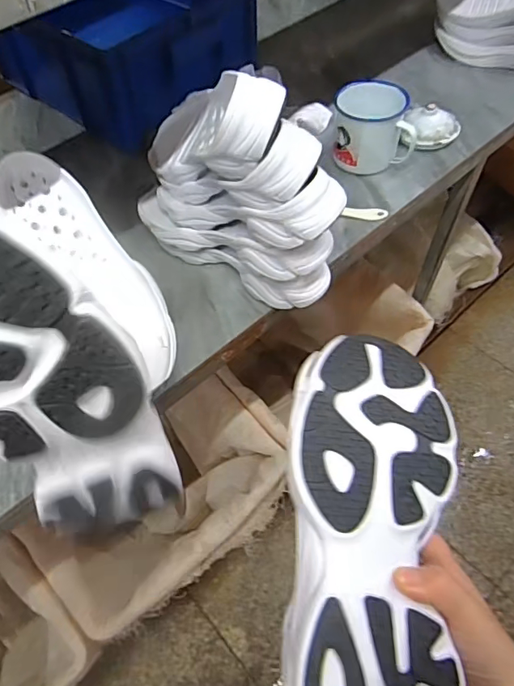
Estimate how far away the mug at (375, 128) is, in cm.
73.2
